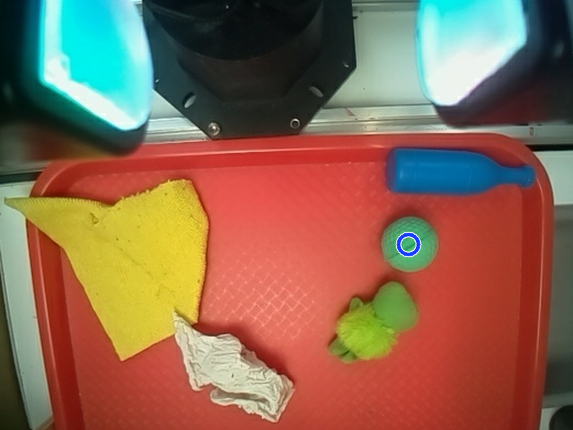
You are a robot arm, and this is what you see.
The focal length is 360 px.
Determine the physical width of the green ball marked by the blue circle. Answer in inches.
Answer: 1.5
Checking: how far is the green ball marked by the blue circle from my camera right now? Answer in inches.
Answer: 9.8
